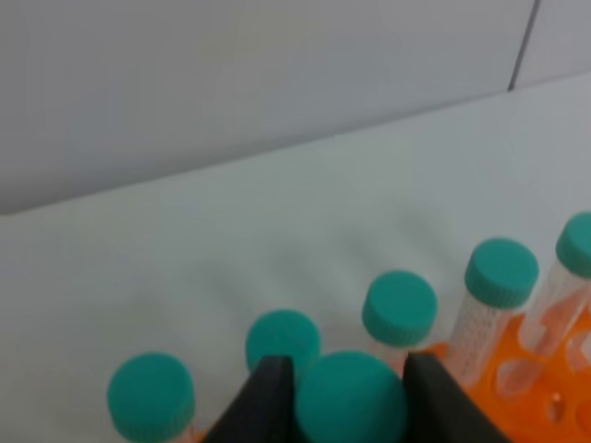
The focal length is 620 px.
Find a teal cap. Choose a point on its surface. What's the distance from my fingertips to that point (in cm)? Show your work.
Where the fingertips would meet: pixel (349, 399), depth ≈ 12.4 cm
Teal cap: pixel (150, 397), depth ≈ 15.7 cm
Forward = object depth − fingertip depth = 15.7 − 12.4 = 3.3 cm
Right of the fingertips ≈ -4.9 cm
Down from the fingertips ≈ 0.7 cm
Straight-line distance = √(forward² + right² + down²) = √(3.3² + (-4.9)² + 0.7²) = 5.9 cm
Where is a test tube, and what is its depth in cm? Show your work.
Pixel: (400, 308)
Opposite edges: (367, 296), (426, 336)
Size in pixels = √((426 − 367)² + (336 − 296)²) = 71 px
Physical size ≈ 2.1 cm
Depth = focal length × physical size ÷ size in pixels = 620 × 2.1 ÷ 71 = 18.3 cm
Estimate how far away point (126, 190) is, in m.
0.37
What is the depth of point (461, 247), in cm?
35.1
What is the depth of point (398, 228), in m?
0.36
